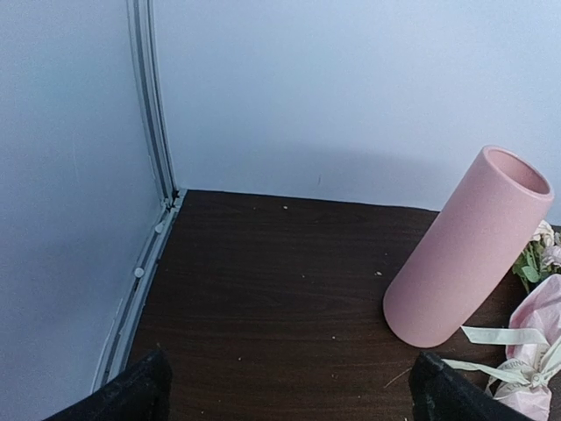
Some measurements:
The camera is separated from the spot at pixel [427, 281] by 30.8 cm.
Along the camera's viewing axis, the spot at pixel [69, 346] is 27.3 cm out.
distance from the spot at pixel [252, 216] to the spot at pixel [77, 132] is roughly 33.4 cm
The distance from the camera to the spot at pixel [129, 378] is 7.0 cm.
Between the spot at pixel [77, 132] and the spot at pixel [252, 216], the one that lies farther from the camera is the spot at pixel [252, 216].
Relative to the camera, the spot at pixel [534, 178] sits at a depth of 23.0 cm.
